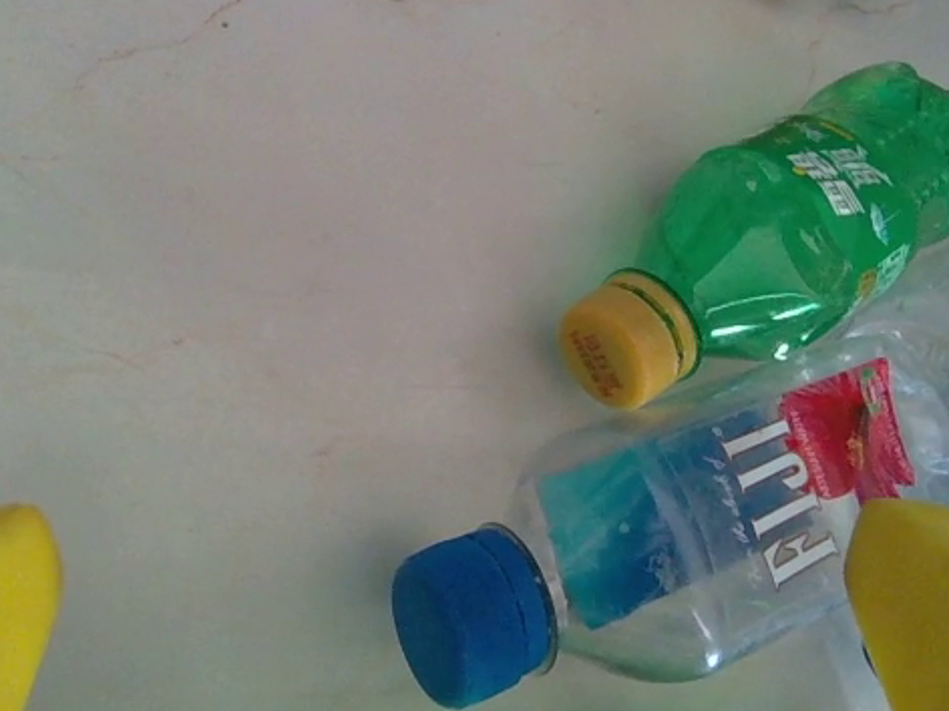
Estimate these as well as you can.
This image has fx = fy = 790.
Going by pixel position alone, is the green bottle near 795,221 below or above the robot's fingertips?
In the image, the green bottle near 795,221 is above the robot's fingertips.

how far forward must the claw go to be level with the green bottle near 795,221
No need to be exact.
That'd be 11 cm.

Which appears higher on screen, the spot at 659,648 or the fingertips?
In the 2D image, the fingertips appear higher than the spot at 659,648.

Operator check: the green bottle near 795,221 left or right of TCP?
For the green bottle near 795,221, it's right.

